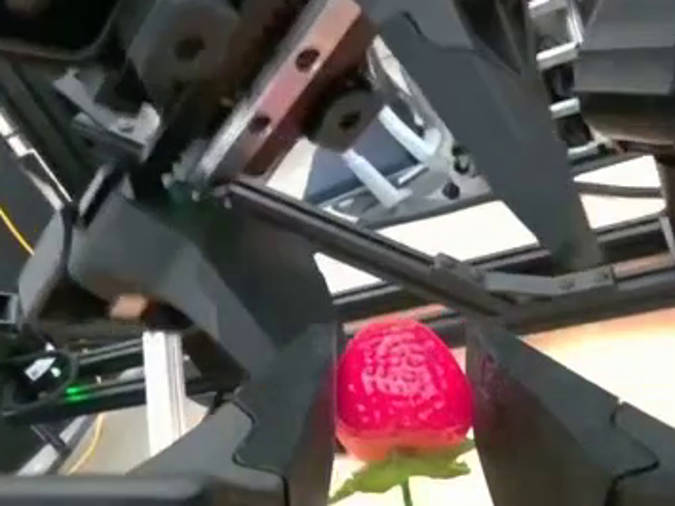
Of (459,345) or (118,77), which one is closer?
(118,77)

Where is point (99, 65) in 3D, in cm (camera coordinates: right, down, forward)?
(-5.5, -4.4, 14.2)

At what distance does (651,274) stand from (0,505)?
38.1 cm

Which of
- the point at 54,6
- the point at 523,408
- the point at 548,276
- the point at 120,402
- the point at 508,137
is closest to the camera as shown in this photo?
the point at 523,408

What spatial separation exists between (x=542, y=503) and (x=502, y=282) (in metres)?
0.322

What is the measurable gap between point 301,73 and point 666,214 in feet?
1.011

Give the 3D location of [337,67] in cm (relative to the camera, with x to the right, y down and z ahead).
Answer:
(0.0, -4.5, 15.0)

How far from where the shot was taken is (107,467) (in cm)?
195.7

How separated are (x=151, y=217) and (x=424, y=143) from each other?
6.207 feet

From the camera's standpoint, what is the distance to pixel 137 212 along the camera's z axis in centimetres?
14.0

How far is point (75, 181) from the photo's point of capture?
400 mm

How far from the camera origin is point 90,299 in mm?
171

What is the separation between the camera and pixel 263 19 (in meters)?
0.137

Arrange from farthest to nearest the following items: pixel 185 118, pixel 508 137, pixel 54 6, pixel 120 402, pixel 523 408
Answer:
1. pixel 120 402
2. pixel 185 118
3. pixel 54 6
4. pixel 508 137
5. pixel 523 408

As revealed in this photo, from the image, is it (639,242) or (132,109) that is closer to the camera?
(132,109)

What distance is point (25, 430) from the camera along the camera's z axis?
215.9 centimetres

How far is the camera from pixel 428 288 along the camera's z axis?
390mm

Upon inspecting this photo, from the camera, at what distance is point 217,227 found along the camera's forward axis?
0.497ft

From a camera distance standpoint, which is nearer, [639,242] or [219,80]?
[219,80]

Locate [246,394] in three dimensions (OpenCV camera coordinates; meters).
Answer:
(-0.011, 0.017, 0.076)

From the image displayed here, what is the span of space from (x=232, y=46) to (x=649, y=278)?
0.304 metres

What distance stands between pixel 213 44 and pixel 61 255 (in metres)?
0.067

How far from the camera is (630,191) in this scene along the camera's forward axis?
1.470 ft
